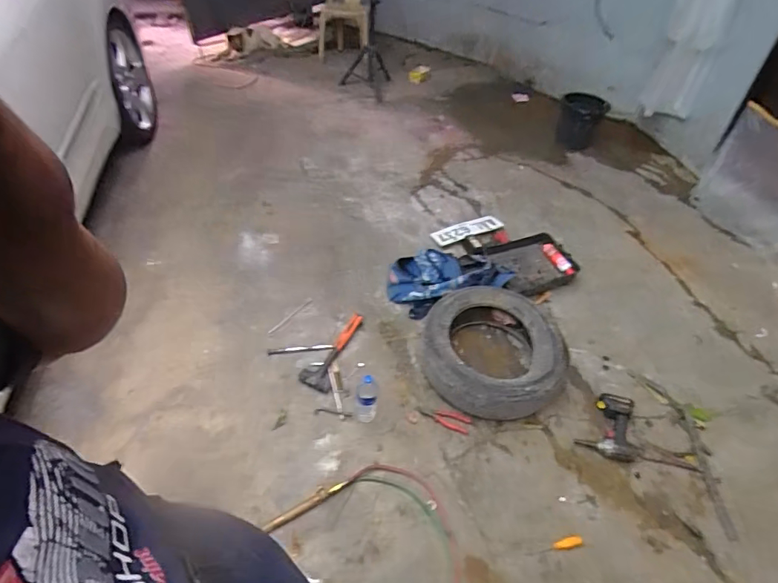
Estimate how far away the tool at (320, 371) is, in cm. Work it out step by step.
Opposite edges: (355, 314), (317, 391)
Real size across the line of sight ≈ 33.7 cm
Size in pixels = √((355 − 317)² + (391 − 314)²) = 86 px
Focal length ≈ 440 px
Distance = focal length × real size / size in pixels = 440 × 33.7 / 86 = 172.4 cm
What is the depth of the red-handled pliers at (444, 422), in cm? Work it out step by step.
Opposite edges: (418, 411), (468, 428)
Real size across the line of sight ≈ 18.7 cm
Size in pixels = √((468 − 418)² + (428 − 411)²) = 53 px
Distance = focal length × real size / size in pixels = 440 × 18.7 / 53 = 155.2 cm
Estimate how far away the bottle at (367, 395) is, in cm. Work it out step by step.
Opposite edges: (366, 374), (366, 422)
Real size across the line of sight ≈ 16.3 cm
Size in pixels = 422 − 374 = 48 px
Distance = focal length × real size / size in pixels = 440 × 16.3 / 48 = 149.4 cm
